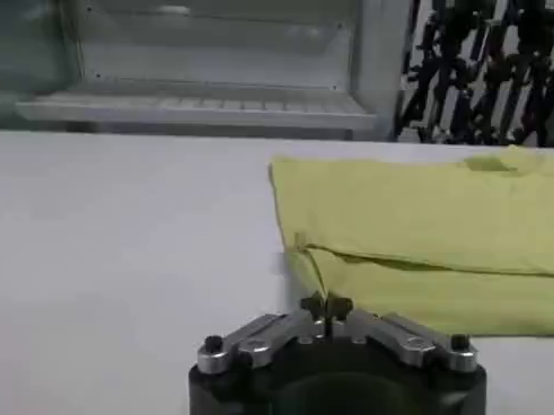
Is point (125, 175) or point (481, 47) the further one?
point (481, 47)

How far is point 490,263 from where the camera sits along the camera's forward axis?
27.7 centimetres

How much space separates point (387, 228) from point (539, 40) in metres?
1.174

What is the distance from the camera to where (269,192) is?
396 mm

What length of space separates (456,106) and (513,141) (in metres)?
0.409

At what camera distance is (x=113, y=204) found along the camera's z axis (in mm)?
358

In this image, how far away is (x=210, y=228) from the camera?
324mm

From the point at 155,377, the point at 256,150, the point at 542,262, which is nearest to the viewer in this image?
the point at 155,377

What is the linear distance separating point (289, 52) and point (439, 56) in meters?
0.483

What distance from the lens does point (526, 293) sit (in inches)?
9.63

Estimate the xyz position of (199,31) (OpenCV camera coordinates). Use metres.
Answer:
(-0.249, -0.569, 1.224)

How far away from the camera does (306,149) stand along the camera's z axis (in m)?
0.528

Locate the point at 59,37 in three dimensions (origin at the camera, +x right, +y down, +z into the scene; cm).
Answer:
(-65.9, -51.5, 117.7)

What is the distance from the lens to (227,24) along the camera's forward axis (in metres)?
1.219

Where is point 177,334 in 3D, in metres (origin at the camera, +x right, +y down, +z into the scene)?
(-0.056, 0.072, 0.215)

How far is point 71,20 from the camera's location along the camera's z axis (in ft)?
3.921

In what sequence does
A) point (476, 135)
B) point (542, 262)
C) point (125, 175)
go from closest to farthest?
1. point (542, 262)
2. point (125, 175)
3. point (476, 135)

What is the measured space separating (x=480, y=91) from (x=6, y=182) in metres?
1.213

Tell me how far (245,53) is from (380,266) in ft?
3.781

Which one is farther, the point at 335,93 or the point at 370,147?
the point at 335,93

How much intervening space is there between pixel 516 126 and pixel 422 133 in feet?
1.330

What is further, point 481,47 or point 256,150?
point 481,47

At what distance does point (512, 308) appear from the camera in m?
0.232
